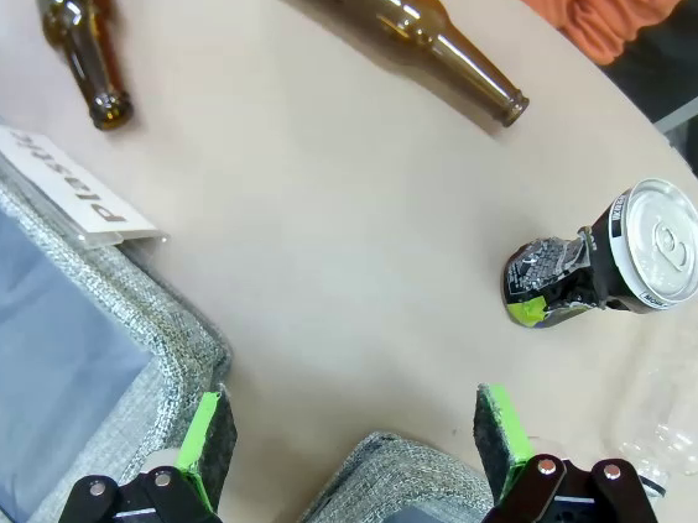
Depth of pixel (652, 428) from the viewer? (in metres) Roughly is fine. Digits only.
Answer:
0.28
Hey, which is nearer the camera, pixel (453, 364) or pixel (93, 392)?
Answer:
pixel (93, 392)
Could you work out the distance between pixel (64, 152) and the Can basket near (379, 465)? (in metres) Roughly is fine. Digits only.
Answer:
0.27
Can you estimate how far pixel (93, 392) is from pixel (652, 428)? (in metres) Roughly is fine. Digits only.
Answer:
0.40
